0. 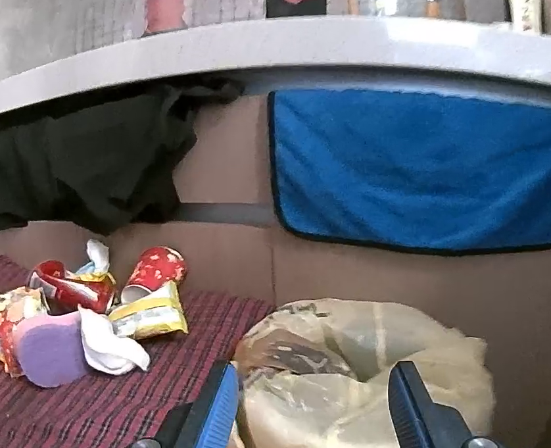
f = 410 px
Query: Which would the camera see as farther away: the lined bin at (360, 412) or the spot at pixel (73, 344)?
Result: spot at pixel (73, 344)
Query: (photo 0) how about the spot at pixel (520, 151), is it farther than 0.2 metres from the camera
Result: Yes
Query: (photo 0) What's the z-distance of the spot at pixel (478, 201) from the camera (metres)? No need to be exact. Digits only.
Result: 0.40
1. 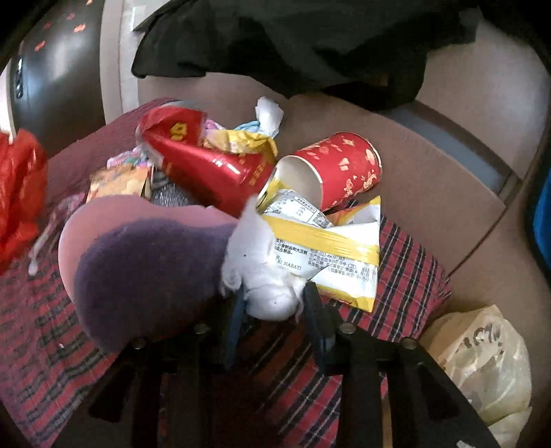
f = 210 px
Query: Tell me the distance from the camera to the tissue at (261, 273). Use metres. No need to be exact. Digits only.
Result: 0.10
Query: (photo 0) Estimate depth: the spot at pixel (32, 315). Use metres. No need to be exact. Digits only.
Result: 0.37
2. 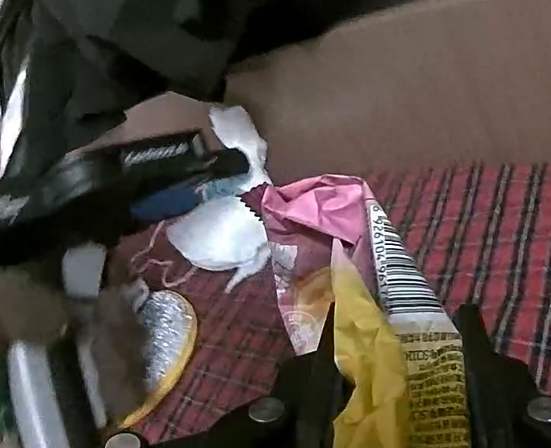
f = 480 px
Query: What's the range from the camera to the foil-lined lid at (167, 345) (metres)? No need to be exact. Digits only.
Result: 0.26
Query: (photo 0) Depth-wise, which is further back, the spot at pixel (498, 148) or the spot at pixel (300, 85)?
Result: spot at pixel (300, 85)
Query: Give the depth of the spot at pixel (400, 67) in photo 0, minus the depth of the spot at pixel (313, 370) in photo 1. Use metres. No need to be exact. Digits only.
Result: 0.28
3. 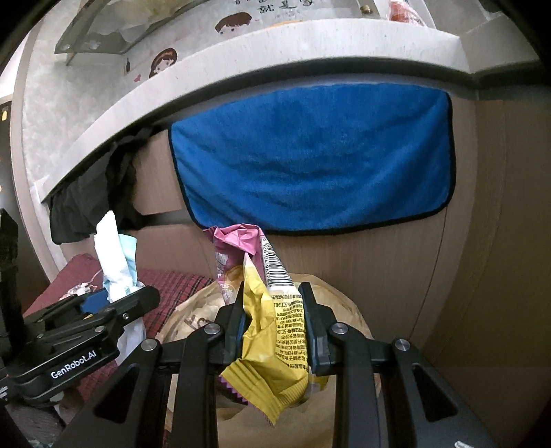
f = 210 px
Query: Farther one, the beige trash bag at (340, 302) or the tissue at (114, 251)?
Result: beige trash bag
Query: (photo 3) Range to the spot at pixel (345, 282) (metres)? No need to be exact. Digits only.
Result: 0.29
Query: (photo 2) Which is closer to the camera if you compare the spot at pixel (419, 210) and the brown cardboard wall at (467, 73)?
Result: brown cardboard wall at (467, 73)
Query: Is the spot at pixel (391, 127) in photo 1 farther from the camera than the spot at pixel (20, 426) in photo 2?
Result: No
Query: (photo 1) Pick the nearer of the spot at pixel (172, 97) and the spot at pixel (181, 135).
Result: spot at pixel (181, 135)
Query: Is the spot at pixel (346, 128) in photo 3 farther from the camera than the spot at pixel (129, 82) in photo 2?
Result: No
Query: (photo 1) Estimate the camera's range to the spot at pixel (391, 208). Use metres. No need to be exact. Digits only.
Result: 0.19
